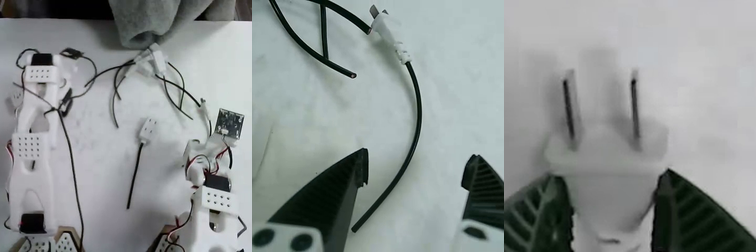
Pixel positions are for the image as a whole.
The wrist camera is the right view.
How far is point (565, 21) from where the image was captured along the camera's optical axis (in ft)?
0.303

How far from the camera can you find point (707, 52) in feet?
0.325

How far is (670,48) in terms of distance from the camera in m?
0.098

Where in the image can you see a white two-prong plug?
(603, 150)

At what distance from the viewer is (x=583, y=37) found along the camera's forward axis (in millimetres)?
95

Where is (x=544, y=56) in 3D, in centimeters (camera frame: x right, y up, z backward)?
(-1.5, 1.2, -9.6)

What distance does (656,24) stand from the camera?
3.72 inches

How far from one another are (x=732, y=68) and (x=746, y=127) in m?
0.014

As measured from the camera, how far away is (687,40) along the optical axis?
9.7 cm

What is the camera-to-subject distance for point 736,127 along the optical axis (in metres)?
0.109

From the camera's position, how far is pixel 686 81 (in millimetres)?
102

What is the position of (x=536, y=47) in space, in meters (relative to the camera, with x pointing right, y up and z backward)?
(-0.016, 0.013, -0.095)
